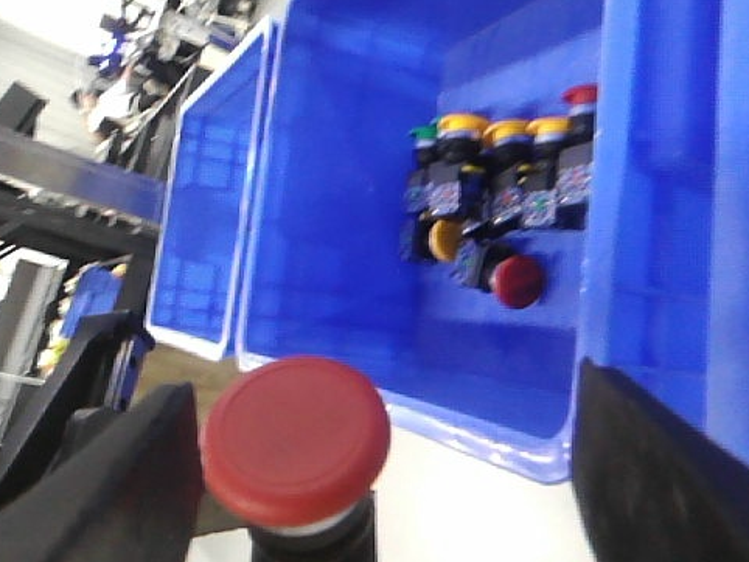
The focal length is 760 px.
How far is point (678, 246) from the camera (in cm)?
26.7
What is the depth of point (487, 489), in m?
0.541
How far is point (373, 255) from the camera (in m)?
0.678
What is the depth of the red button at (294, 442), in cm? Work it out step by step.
Actual size ≈ 3.1 cm
Endpoints: (265, 365), (323, 518)
Size in the image = √((323 - 265)² + (518 - 365)²) = 164 px
Distance from the camera = focal length × actual size / size in the image = 760 × 3.1 / 164 = 14.4 cm
